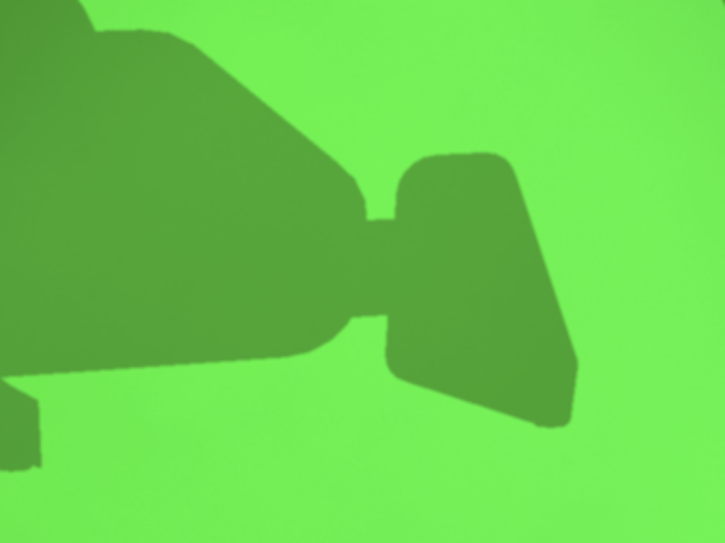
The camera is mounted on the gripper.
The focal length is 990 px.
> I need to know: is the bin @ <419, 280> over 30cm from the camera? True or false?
false
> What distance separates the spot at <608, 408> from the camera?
The photo places the spot at <608, 408> at a depth of 19.1cm.
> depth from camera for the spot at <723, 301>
From where the picture was taken, the spot at <723, 301> is about 18.5cm away.
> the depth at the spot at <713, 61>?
Measured from the camera, the spot at <713, 61> is 17.0cm away.
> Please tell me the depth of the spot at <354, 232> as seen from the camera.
The distance from the camera to the spot at <354, 232> is 17.7cm.
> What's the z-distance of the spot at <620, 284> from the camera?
In this image, the depth of the spot at <620, 284> is roughly 18.3cm.
